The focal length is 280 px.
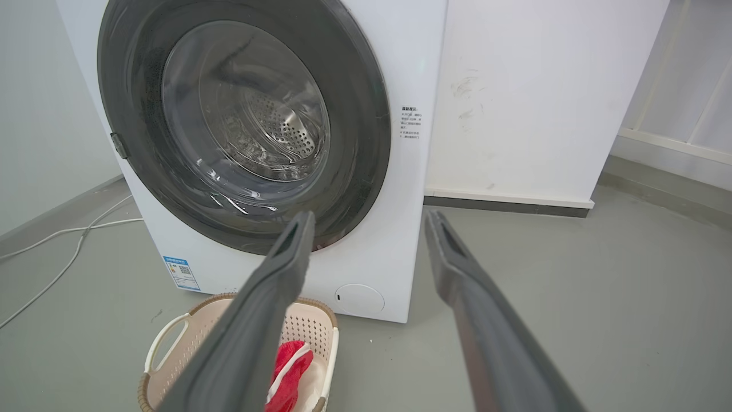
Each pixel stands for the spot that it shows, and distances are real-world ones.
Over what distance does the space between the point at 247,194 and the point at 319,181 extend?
0.17 meters

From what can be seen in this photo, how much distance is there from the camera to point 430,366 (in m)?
0.60

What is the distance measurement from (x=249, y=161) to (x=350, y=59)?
1.052 feet

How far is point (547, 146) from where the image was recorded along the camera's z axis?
0.96 metres

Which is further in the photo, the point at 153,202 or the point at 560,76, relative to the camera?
the point at 560,76

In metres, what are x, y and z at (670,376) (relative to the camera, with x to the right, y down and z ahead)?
(0.654, 0.366, 0.560)

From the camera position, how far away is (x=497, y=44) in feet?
2.73

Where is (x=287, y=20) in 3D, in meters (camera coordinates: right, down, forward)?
(-0.096, -0.234, 0.358)

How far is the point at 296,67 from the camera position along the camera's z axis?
436 millimetres

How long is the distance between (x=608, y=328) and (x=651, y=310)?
16.0 cm

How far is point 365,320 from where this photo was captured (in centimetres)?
70.2

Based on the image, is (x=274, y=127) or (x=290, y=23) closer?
(x=290, y=23)

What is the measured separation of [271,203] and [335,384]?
388mm

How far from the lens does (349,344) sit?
0.65 m

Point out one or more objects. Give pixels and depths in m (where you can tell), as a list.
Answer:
- washing machine door (359,114): 0.392 m
- white wall panel (542,98): 0.886 m
- cream laundry basket (171,337)

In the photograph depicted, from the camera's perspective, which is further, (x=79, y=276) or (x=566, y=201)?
(x=566, y=201)

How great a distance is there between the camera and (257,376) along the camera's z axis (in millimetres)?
66

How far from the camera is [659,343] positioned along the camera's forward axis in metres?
0.63
